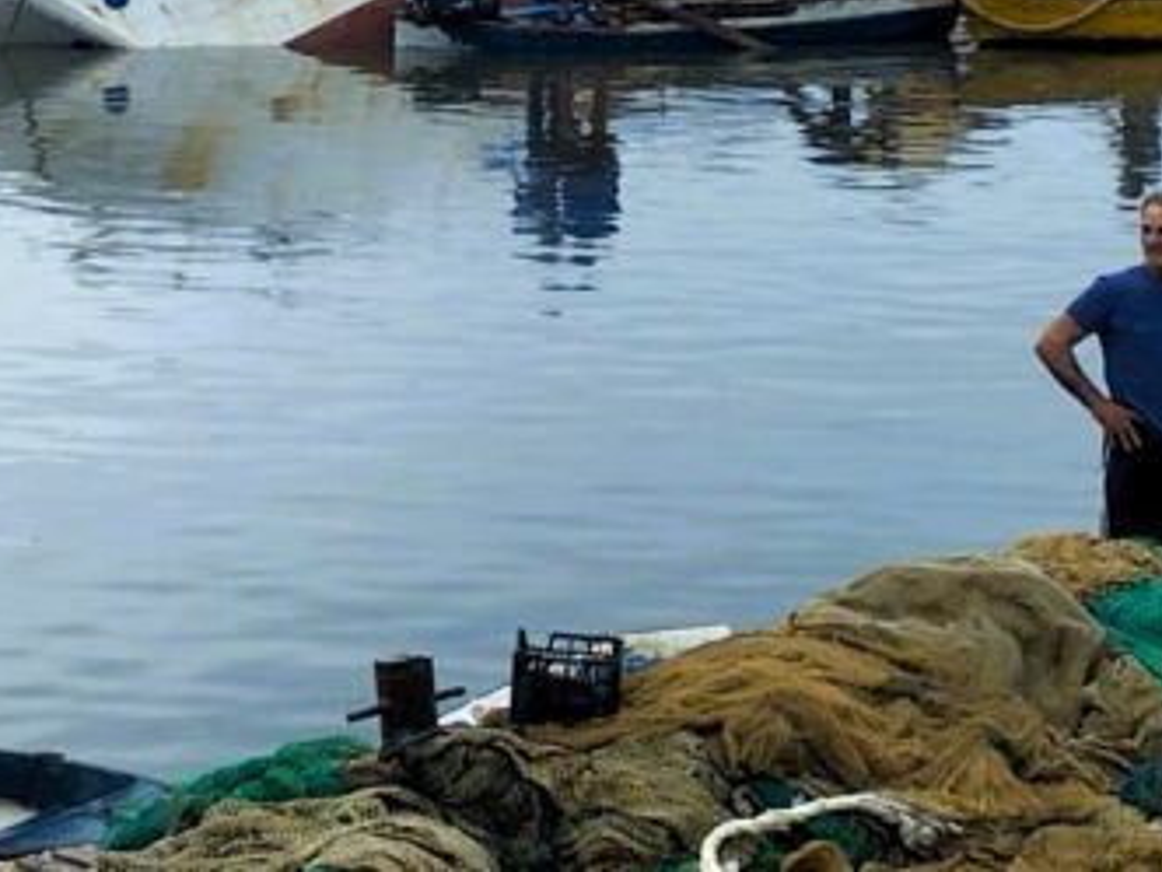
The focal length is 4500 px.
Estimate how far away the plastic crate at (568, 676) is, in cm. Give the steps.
Edges: (508, 679), (626, 678)
Actual size: about 27.9 cm
Apparent size = sqrt((626 - 508)^2 + (679 - 678)^2) = 118 px
Depth = focal length * actual size / apparent size = 4500 * 27.9 / 118 = 1064.0 cm
